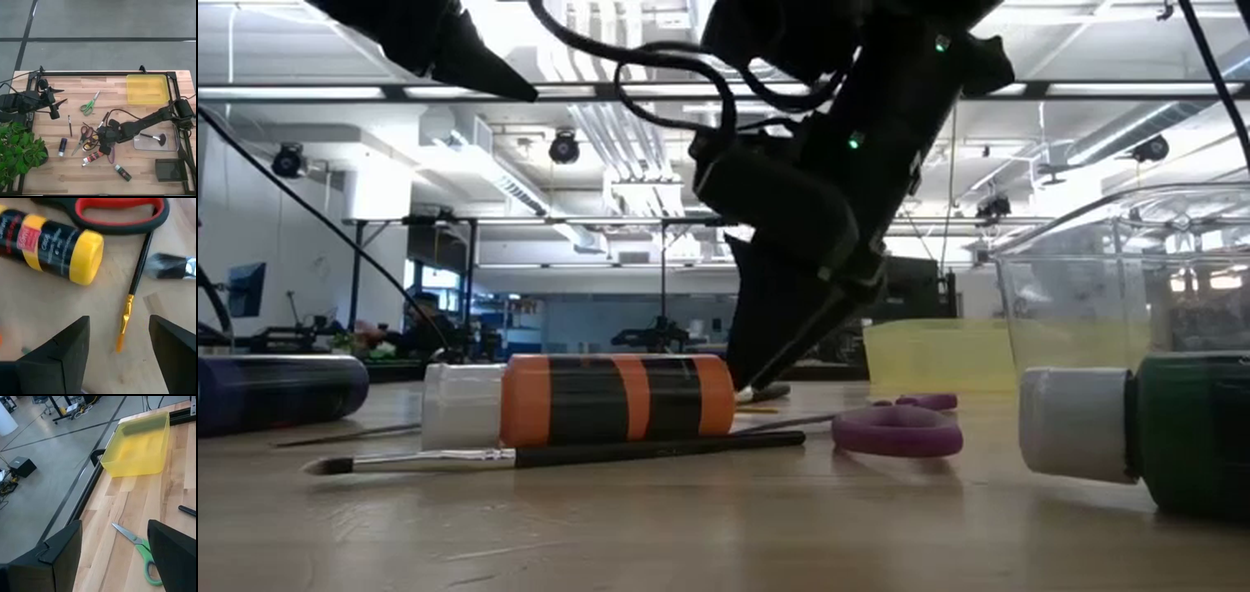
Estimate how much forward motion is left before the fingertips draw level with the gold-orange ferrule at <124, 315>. About 0.015 m, forward only.
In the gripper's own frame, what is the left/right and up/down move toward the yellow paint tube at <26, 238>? Just 0.057 m left and 0.050 m up.
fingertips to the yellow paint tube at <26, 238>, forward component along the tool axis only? Around 0.012 m forward.
